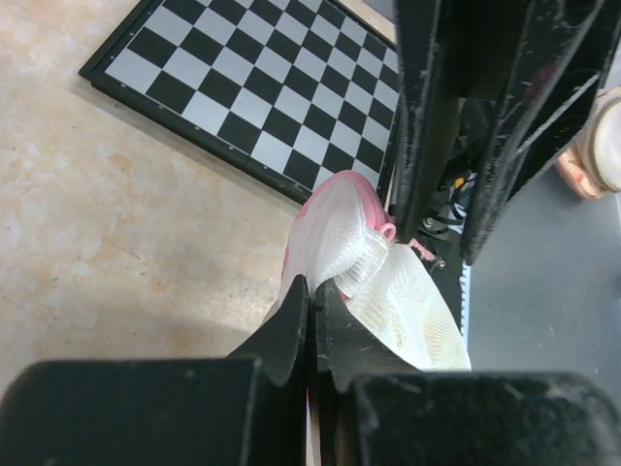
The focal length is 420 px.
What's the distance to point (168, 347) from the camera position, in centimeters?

Estimated at 33.1 centimeters.

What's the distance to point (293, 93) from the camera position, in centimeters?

Estimated at 46.4 centimeters.

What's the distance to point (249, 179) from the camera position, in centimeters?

Estimated at 42.2 centimeters.

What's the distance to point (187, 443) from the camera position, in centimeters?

Estimated at 3.0 centimeters.

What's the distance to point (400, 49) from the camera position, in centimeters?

Estimated at 13.8 centimeters.

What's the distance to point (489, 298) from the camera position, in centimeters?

Estimated at 52.8 centimeters.

